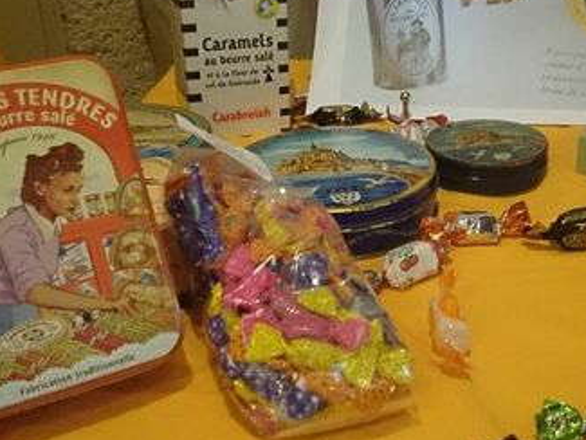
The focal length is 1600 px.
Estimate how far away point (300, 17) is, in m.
1.320
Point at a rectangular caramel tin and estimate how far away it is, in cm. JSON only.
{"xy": [26, 231], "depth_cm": 79.7}
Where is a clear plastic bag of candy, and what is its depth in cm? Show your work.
Pixel: (285, 305)
Opposite edges: (199, 161), (357, 421)
Size in the image = sqrt((357 - 199)^2 + (421 - 161)^2) = 304 px
Actual size ≈ 15.7 cm
Distance = focal length * actual size / size in the image = 1600 * 15.7 / 304 = 82.6 cm
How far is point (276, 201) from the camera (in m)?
0.887
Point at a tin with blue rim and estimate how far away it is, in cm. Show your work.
Pixel: (359, 181)
Opposite edges: (256, 141), (431, 213)
Size in the image = sqrt((431 - 256)^2 + (213 - 141)^2) = 189 px
Actual size ≈ 11.3 cm
Distance = focal length * actual size / size in the image = 1600 * 11.3 / 189 = 95.7 cm
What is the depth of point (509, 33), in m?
1.114
